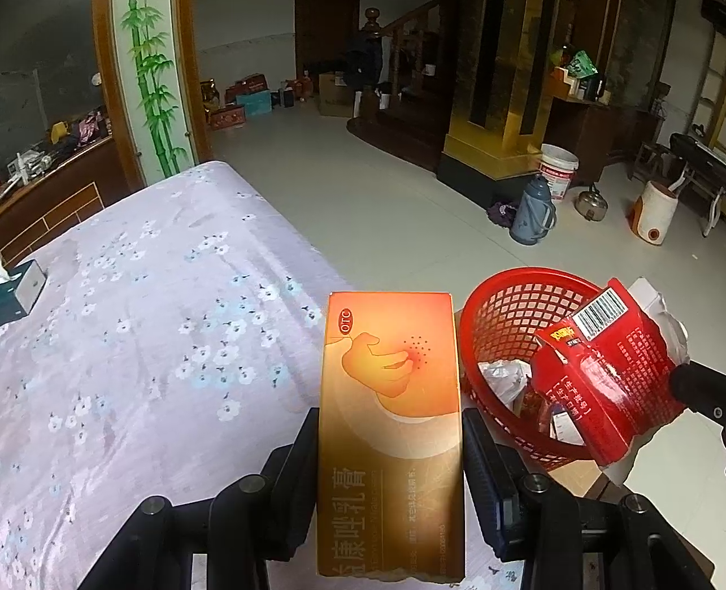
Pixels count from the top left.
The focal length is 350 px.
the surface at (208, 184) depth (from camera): 57.7 cm
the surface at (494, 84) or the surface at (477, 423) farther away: the surface at (494, 84)
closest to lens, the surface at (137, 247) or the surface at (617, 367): the surface at (617, 367)
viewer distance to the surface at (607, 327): 15.4 cm
